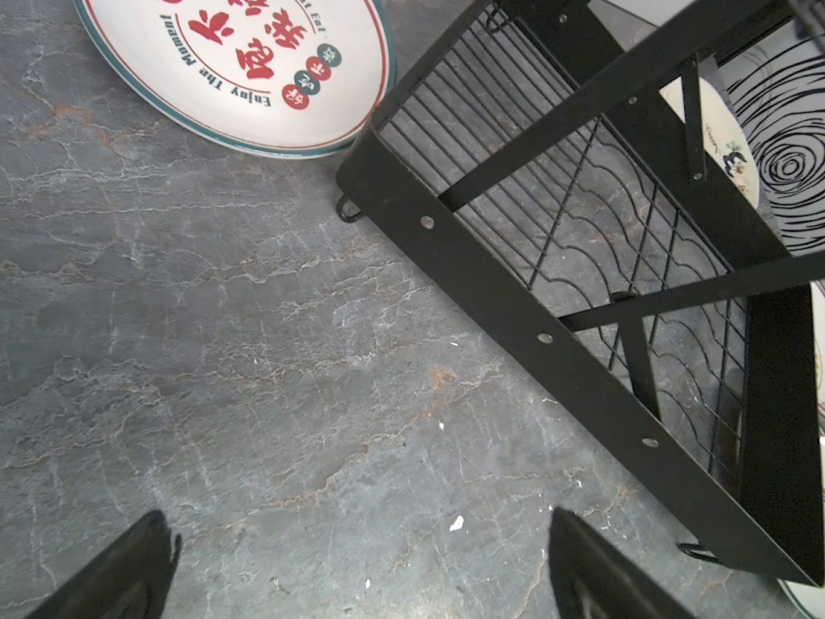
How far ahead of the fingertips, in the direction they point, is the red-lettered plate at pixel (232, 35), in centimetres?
around 24.7 cm

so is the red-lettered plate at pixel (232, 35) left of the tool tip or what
yep

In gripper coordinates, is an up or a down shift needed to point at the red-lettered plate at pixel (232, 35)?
up

